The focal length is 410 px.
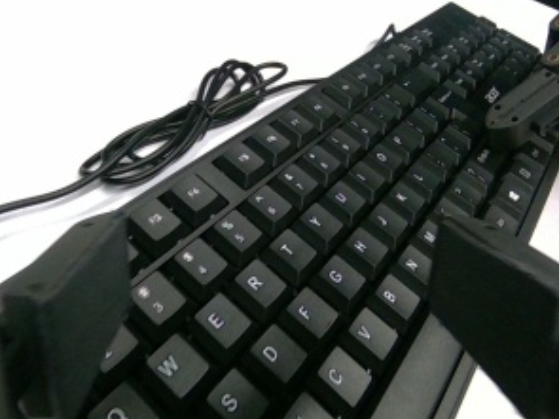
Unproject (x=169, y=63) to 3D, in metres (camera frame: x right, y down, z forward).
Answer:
(-0.064, -0.084, 0.233)

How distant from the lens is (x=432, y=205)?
0.194 metres

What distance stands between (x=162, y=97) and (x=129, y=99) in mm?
17

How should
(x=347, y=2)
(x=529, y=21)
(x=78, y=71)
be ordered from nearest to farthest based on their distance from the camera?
1. (x=78, y=71)
2. (x=347, y=2)
3. (x=529, y=21)

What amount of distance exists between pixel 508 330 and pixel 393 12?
335 millimetres

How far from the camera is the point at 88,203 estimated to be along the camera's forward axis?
0.161m

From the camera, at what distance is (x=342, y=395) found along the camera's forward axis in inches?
4.90

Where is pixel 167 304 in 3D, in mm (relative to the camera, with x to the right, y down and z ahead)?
(-34, 29, 124)

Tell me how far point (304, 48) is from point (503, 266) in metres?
0.237

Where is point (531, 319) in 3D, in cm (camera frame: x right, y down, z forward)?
(4.1, 1.8, 7.1)

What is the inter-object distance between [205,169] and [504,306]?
4.64 inches

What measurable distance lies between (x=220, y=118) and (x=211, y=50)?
69mm

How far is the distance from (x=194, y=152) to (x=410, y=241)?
0.105 m

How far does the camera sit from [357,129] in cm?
20.5

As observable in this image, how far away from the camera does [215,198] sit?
15.3cm

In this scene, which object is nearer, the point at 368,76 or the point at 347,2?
the point at 368,76

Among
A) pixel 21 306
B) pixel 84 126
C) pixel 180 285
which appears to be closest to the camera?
pixel 21 306

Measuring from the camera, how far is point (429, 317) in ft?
0.498

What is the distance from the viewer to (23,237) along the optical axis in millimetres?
145

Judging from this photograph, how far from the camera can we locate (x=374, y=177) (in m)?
0.187

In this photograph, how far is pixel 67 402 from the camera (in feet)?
0.225

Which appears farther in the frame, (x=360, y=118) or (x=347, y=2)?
(x=347, y=2)
